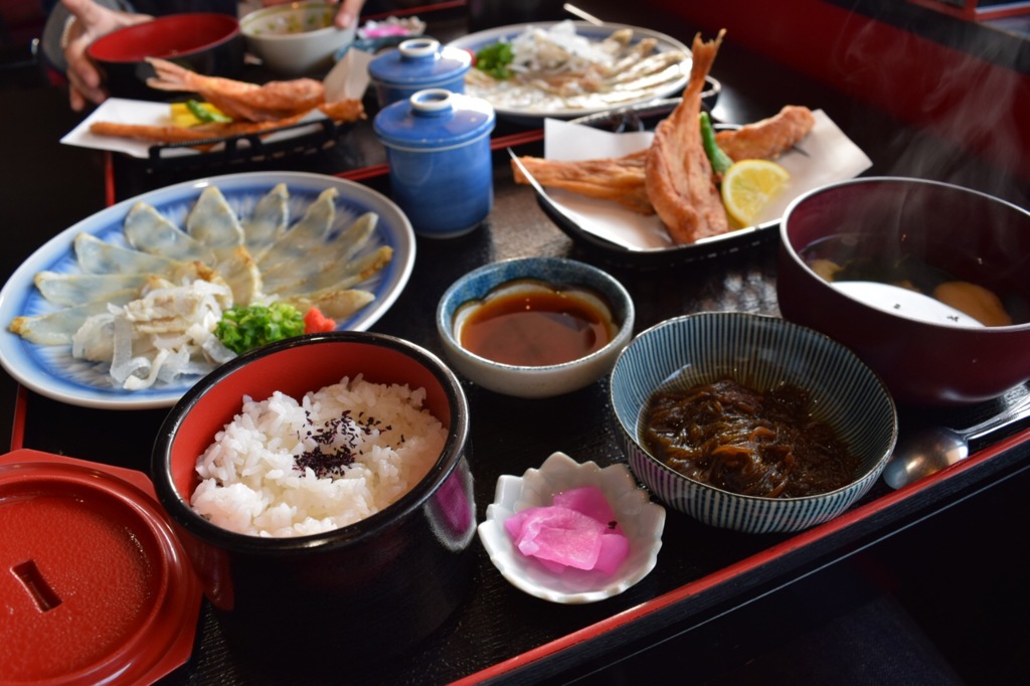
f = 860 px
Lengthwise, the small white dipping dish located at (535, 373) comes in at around 0.092 meters.
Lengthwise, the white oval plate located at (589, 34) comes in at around 0.205 meters.
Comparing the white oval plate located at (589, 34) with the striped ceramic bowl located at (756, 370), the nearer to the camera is the striped ceramic bowl.
